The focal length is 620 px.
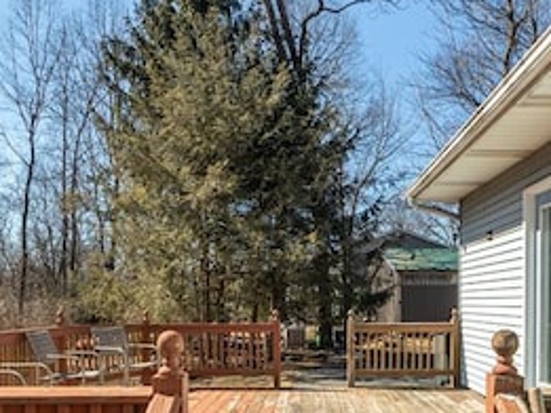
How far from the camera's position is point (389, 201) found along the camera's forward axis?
16.7 m

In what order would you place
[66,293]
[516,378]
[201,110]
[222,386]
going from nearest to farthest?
[516,378], [222,386], [201,110], [66,293]

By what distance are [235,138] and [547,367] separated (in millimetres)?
7881

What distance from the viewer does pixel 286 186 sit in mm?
12378

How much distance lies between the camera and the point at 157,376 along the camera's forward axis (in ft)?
6.23

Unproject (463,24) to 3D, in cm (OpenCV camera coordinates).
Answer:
(476, -451, 1655)

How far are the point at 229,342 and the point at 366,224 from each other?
23.8 ft

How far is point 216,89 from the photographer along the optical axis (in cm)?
1219

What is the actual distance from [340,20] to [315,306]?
7.82 meters

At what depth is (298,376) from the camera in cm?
1044

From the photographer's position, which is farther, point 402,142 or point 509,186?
point 402,142

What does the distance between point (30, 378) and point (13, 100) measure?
50.0 ft

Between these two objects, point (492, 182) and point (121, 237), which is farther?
point (121, 237)

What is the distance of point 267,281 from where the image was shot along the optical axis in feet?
39.7

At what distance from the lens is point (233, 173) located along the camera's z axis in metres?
12.0

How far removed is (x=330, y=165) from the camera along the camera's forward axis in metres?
13.1

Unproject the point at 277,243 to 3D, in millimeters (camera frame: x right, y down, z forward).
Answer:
(40, 763, 12188)

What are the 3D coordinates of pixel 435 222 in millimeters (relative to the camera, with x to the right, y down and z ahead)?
(6767, 759, 26332)

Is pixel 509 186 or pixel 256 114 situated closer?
pixel 509 186

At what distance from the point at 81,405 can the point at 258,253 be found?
10019 mm

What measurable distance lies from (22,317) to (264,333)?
11.9 metres

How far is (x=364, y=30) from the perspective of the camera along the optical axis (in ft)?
56.9

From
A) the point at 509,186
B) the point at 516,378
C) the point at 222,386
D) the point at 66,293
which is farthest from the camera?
the point at 66,293
